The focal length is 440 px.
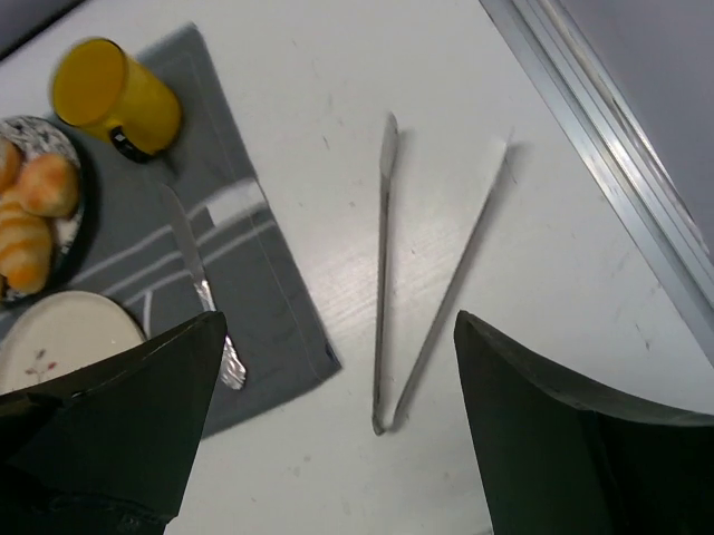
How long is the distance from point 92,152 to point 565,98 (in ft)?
1.63

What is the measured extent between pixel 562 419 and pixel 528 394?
0.56 inches

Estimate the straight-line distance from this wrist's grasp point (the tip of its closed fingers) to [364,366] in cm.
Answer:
24.8

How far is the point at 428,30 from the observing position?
1.353 feet

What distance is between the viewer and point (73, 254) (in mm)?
481

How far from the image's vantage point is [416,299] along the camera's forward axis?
38.4cm

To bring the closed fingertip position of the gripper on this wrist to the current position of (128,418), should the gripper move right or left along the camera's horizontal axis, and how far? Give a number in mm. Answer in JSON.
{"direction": "left", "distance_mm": 41}

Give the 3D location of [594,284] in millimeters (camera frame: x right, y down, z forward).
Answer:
(191, 8, 349)

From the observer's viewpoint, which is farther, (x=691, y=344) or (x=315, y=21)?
(x=315, y=21)

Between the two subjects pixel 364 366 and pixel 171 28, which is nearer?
pixel 364 366

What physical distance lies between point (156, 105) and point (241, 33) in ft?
0.41

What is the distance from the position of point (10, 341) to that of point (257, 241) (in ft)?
1.01

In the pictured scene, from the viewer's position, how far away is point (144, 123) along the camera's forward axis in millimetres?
421

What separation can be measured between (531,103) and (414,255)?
16.8 centimetres

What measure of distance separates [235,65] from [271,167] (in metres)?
0.13

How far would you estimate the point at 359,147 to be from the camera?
1.360 ft

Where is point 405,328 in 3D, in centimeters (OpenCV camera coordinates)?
(4.2, 4.7, 38.3)

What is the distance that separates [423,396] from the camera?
0.37 metres

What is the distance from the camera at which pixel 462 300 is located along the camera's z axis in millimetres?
374

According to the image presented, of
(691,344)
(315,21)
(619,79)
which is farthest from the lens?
(315,21)

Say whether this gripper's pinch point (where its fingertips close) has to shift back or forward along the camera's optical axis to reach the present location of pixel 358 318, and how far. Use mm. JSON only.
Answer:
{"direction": "forward", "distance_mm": 246}

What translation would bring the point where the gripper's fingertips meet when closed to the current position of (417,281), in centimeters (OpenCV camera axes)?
(5.9, -1.0, 23.6)

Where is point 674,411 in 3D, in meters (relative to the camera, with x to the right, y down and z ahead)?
(0.052, 0.023, 0.071)

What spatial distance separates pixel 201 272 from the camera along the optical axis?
437 millimetres

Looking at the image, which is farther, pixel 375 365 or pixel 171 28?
pixel 171 28

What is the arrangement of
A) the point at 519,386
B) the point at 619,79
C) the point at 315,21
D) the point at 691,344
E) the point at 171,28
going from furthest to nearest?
the point at 171,28 → the point at 315,21 → the point at 619,79 → the point at 691,344 → the point at 519,386

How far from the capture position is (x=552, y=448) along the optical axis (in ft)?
0.25
